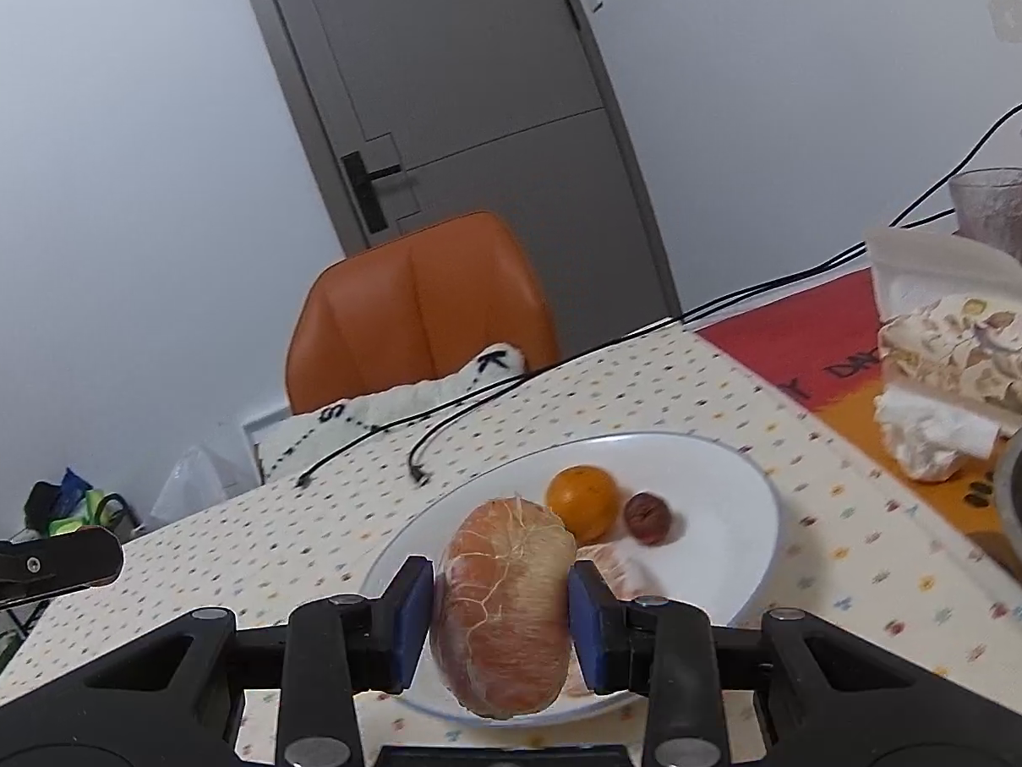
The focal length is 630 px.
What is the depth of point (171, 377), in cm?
173.1
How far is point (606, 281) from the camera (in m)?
1.85
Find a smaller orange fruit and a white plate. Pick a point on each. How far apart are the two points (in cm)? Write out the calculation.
Smaller orange fruit: at (582, 494), depth ≈ 32.7 cm
White plate: at (728, 524), depth ≈ 28.7 cm
Gap across the image ≈ 6.8 cm
Depth gap = 32.7 − 28.7 = 4.0 cm
Total distance = √(gap across the image² + depth gap²) = √(6.8² + 4.0²) = 7.9 cm
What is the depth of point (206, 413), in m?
1.78
